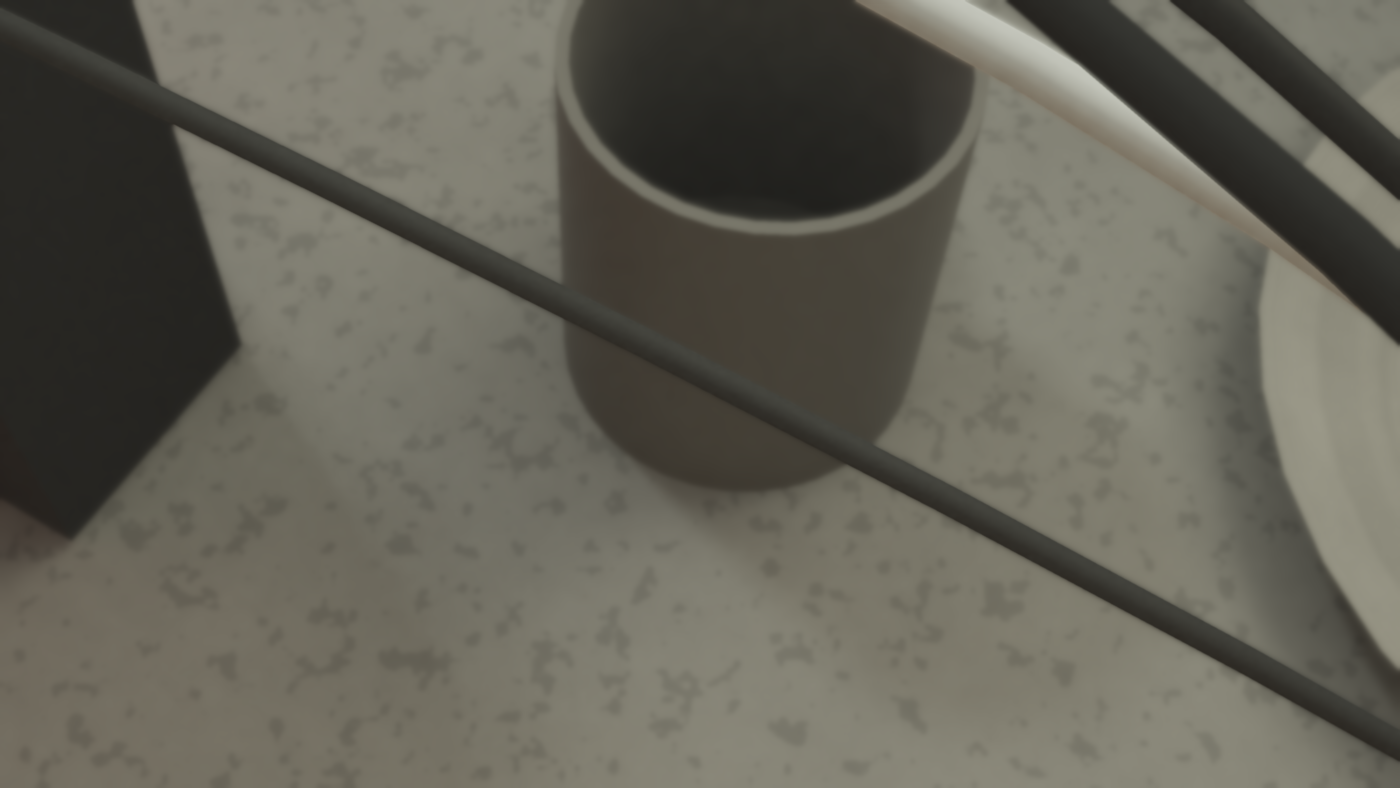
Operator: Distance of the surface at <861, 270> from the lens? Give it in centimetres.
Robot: 37.0 centimetres.
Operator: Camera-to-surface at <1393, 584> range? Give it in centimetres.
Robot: 41.8 centimetres.
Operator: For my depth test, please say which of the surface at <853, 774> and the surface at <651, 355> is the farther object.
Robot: The surface at <853, 774>.
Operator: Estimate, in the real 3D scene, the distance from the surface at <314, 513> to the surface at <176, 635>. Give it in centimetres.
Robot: 4.2 centimetres.
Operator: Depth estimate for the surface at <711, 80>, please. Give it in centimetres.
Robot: 44.3 centimetres.
